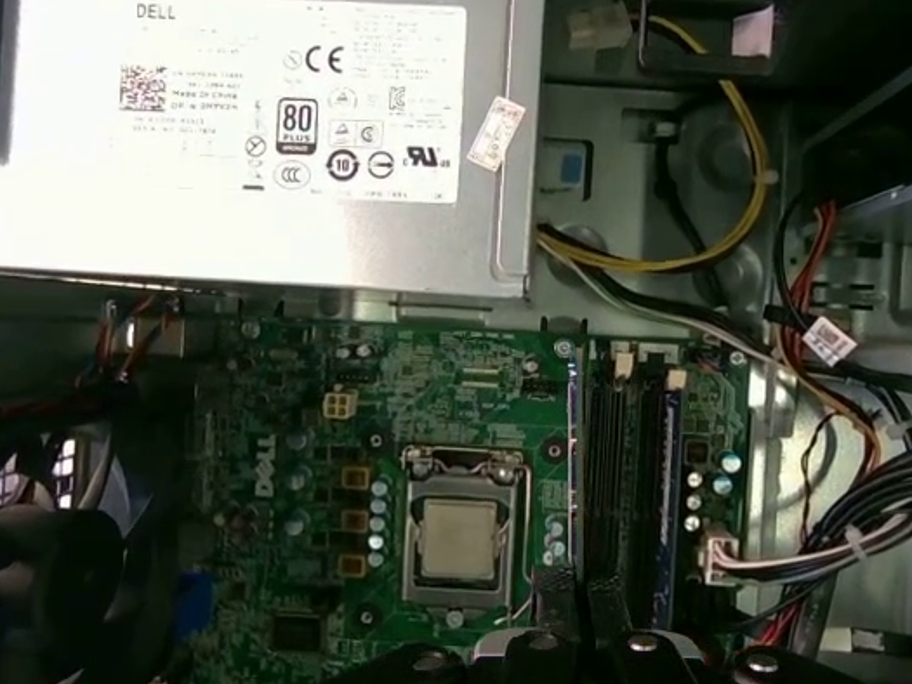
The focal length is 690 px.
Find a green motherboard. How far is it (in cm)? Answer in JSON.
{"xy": [384, 469], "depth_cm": 28.7}
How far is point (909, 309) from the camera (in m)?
0.29
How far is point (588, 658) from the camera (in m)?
0.12
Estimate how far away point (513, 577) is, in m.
0.28
